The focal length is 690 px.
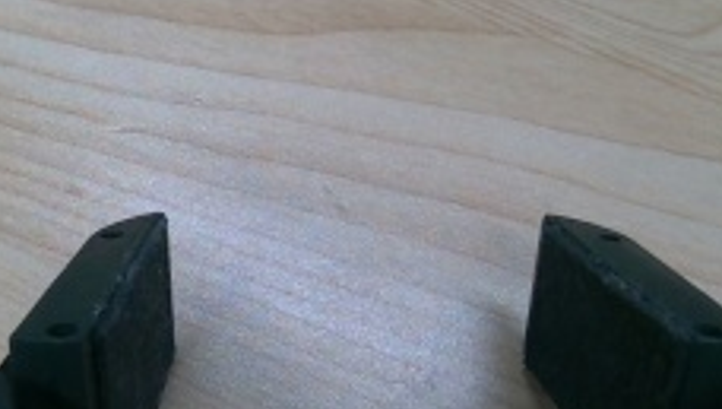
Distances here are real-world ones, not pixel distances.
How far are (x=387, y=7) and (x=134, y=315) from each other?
0.097 metres

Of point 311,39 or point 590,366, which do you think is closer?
point 590,366

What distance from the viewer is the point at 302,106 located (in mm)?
134

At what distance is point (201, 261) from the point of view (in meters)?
0.115

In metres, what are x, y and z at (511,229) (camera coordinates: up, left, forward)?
(-0.005, -0.026, 0.124)

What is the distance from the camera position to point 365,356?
109 mm

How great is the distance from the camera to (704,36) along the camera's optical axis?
0.152 metres

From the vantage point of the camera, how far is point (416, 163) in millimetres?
130

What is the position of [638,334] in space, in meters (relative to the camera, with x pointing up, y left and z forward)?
(-0.014, -0.029, 0.076)

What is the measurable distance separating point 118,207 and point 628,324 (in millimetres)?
85

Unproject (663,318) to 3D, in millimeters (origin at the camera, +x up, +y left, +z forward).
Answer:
(-12, -31, 73)

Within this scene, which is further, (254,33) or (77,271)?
(254,33)

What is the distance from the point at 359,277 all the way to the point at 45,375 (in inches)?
2.41

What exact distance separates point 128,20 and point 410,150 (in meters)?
0.066

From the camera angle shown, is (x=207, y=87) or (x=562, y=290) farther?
(x=207, y=87)

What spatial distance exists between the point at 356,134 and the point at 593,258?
0.058 metres

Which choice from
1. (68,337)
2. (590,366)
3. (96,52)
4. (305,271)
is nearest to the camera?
(68,337)

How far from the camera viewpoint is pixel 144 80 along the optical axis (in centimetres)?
13.5

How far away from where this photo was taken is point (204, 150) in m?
0.127

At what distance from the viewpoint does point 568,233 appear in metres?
0.093

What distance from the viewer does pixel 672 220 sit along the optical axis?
127mm

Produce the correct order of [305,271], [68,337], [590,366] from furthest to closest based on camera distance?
[305,271] > [590,366] > [68,337]

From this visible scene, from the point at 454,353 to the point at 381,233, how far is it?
2.4 centimetres
